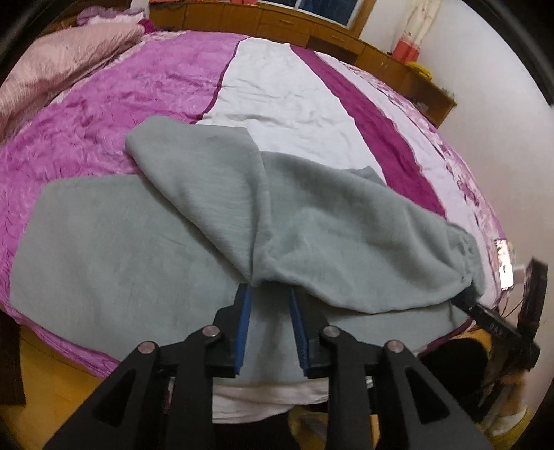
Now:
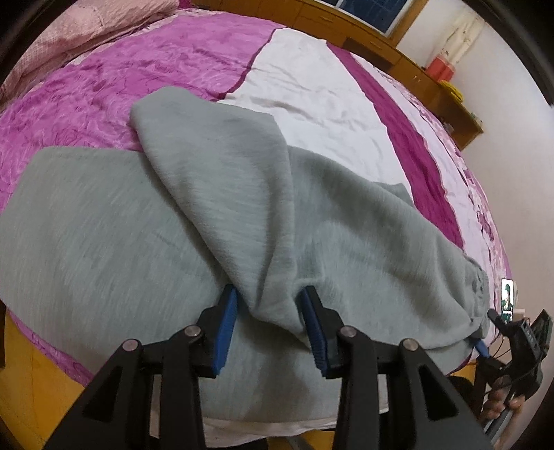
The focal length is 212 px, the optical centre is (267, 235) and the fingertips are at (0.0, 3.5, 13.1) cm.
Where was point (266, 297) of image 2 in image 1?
[256, 265]
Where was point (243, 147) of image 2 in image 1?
[225, 159]
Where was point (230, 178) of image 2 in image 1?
[218, 184]
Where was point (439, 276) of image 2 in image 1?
[418, 241]
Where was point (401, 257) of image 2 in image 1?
[375, 227]
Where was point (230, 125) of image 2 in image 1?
[212, 142]
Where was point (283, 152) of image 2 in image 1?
[256, 157]
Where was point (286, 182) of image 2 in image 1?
[262, 180]
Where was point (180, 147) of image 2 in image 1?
[174, 166]
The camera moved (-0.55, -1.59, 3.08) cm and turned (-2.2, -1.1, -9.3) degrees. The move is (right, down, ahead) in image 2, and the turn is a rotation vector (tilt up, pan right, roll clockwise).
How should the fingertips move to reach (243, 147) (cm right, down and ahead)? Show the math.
Match in image 1: (225, 159)
Lens distortion: small
Corrected for the turn = (225, 159) rotated by (2.2, 1.1, 9.3) degrees = (242, 144)
Shift in y = 144 - 147 = -3 px, too small to triangulate
Depth by eye ≈ 14.8 cm
Right of the camera ≈ -1.8 cm
Down from the camera ≈ -6.6 cm
Offset = (right, down, depth) - fingertips = (-1.8, -6.6, 14.8) - (0.0, 3.5, 13.1) = (-1.8, -10.1, 1.7) cm
Is that point where the fingertips would close? no
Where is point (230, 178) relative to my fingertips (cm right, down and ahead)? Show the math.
Match in image 1: (218, 184)
Lens distortion: small
Corrected for the turn = (218, 184) rotated by (2.2, 1.1, 9.3) degrees = (231, 169)
Shift in y = 169 - 178 = -9 px, too small to triangulate
Depth by eye ≈ 13.6 cm
Right of the camera ≈ -2.5 cm
Down from the camera ≈ -3.8 cm
Offset = (right, down, depth) - fingertips = (-2.5, -3.8, 13.6) - (0.0, 3.5, 13.1) = (-2.5, -7.3, 0.5) cm
Is that point where the fingertips would close? no
